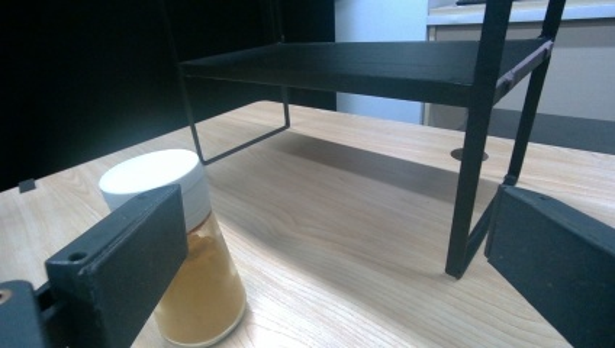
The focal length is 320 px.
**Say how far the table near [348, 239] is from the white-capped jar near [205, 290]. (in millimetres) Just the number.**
193

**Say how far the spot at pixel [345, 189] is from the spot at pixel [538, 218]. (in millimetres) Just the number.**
423

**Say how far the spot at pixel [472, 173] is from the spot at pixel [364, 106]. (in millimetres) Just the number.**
1718

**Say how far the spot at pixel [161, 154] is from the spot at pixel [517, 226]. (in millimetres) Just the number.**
237

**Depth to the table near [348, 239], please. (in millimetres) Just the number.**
390

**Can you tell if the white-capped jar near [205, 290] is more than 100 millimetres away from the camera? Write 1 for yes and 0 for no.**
1

